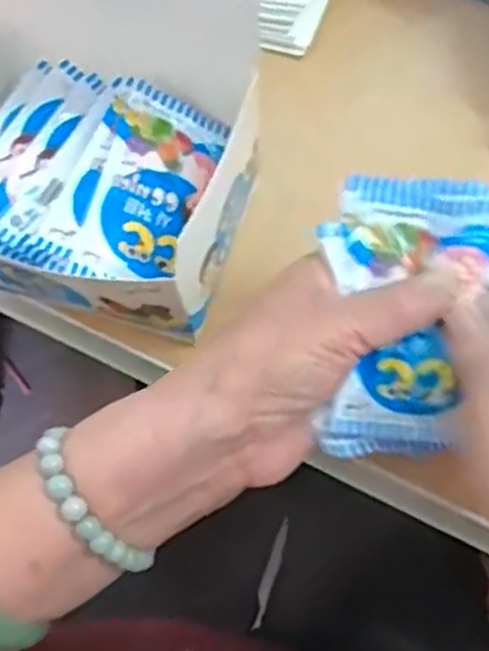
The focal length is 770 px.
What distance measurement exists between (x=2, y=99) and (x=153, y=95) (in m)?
0.084

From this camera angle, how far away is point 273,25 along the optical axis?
459 millimetres

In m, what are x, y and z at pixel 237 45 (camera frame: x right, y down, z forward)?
(-0.002, -0.123, 0.356)

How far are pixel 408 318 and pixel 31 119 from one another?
0.708 feet

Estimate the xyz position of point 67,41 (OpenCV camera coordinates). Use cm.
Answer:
(-8.5, -13.8, 40.2)

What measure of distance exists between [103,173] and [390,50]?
0.198 meters

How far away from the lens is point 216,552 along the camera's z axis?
58.1 cm

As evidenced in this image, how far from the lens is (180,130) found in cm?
39.1

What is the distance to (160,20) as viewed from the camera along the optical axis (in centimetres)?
37.2

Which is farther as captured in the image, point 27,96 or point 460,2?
point 460,2

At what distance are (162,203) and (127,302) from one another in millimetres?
53

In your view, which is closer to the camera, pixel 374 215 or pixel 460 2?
pixel 374 215

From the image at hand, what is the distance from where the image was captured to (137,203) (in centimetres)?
37.0

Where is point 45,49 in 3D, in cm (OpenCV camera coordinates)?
(-9.7, -13.6, 40.6)

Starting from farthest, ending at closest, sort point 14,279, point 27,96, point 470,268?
1. point 27,96
2. point 14,279
3. point 470,268

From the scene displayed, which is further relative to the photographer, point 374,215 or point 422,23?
point 422,23

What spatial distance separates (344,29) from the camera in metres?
0.472

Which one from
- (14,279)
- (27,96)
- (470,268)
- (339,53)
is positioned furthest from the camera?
(339,53)

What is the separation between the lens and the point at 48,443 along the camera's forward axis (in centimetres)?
30.1

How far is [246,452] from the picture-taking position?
0.974 ft

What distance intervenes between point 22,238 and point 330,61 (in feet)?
0.688

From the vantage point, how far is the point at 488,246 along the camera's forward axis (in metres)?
0.315

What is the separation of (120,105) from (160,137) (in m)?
0.024
